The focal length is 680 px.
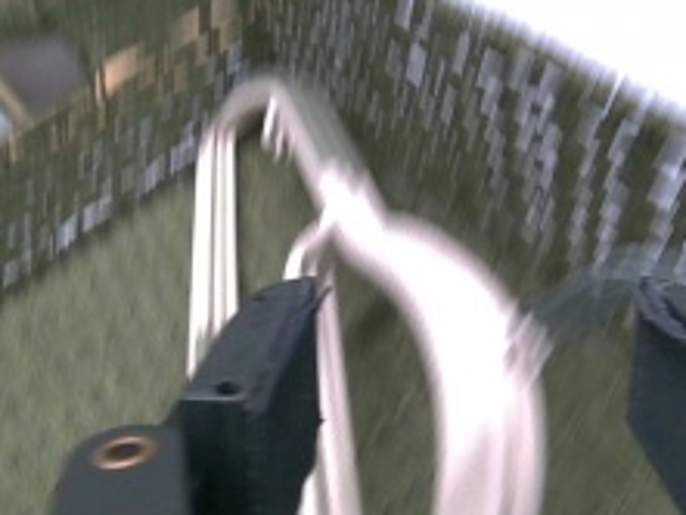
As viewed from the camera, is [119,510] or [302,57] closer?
[119,510]

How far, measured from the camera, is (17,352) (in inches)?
12.26

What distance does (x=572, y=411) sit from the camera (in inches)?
9.10

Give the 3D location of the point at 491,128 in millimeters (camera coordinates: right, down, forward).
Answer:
(50, -43, 223)

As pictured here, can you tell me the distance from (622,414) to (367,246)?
0.107m

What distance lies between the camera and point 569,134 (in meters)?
0.190

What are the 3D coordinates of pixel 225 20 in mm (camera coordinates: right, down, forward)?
(-55, -112, 330)

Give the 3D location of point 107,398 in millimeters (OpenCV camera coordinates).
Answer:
(-96, 59, 285)

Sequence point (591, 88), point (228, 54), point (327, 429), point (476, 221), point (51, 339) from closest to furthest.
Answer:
point (591, 88) < point (327, 429) < point (476, 221) < point (51, 339) < point (228, 54)

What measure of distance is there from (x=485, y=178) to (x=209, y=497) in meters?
0.193

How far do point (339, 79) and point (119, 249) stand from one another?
0.435ft

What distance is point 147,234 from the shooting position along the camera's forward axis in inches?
13.23

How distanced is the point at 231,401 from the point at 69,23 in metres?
0.263

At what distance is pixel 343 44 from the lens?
0.917 ft

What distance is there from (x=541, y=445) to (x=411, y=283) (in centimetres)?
8.1

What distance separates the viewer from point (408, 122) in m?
0.275

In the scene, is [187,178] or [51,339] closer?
[51,339]

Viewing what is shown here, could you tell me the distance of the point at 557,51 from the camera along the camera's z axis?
17.3 cm

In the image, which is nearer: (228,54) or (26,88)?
(26,88)

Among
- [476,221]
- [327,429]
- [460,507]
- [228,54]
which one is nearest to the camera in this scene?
[460,507]

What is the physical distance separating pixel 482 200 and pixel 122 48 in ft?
0.562

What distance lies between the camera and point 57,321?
31.6 centimetres

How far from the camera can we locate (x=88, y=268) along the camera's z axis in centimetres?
33.1
